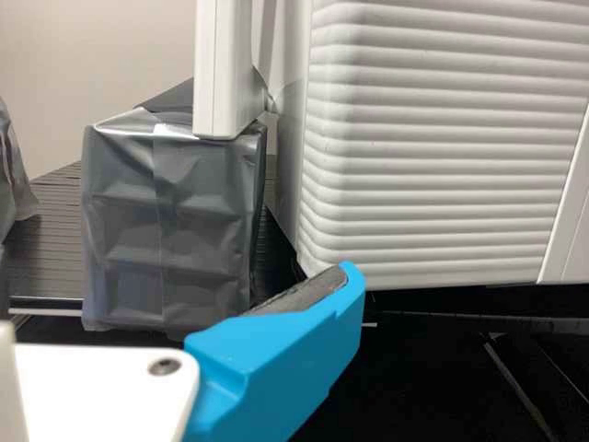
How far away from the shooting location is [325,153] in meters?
0.185

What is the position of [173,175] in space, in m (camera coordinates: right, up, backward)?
(-0.060, 0.023, -0.201)

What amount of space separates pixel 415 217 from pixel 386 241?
1.8 centimetres

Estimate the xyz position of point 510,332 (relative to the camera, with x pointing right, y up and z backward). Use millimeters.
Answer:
(147, -76, -277)

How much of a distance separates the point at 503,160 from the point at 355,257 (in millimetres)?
84

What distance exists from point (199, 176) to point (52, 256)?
0.192 meters

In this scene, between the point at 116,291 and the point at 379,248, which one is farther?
the point at 116,291

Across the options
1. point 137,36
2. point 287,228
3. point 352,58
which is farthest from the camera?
point 137,36

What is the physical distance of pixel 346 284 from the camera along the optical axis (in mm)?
105

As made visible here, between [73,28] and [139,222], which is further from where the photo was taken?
[73,28]

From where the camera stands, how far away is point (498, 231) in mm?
206

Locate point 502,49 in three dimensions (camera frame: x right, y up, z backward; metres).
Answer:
(0.089, 0.074, -0.174)

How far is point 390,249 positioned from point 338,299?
11.0 centimetres

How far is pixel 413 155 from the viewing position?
18.5 cm

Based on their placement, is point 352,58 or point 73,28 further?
point 73,28

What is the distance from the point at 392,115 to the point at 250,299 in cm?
12.7

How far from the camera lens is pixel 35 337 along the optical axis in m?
0.258

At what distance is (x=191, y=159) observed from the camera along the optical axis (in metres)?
0.198

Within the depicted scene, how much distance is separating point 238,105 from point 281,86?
83 mm

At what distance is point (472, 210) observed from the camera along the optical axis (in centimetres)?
20.0

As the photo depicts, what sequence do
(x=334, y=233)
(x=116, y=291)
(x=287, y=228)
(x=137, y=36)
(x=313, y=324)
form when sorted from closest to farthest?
1. (x=313, y=324)
2. (x=334, y=233)
3. (x=116, y=291)
4. (x=287, y=228)
5. (x=137, y=36)

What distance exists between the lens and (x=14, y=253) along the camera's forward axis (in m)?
0.320

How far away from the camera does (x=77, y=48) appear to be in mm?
736
